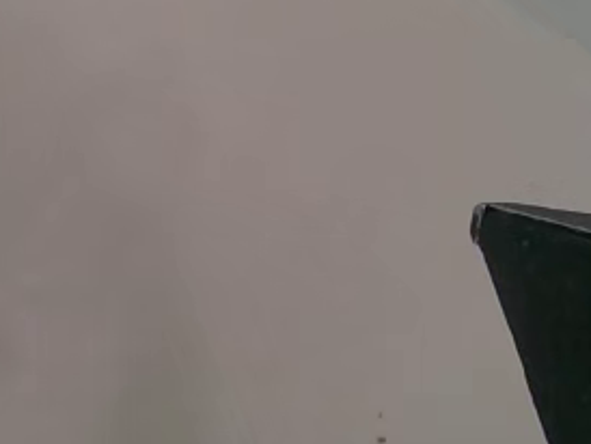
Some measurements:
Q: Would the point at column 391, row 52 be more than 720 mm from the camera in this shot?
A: no
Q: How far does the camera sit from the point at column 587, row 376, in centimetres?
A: Approximately 8.8 cm.
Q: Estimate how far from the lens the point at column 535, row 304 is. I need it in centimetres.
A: Close to 9.7 cm.
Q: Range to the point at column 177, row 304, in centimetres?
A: Its depth is about 24.7 cm.
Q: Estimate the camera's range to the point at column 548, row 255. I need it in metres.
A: The camera is 0.094 m from the point at column 548, row 255.
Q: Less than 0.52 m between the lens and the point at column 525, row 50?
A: yes
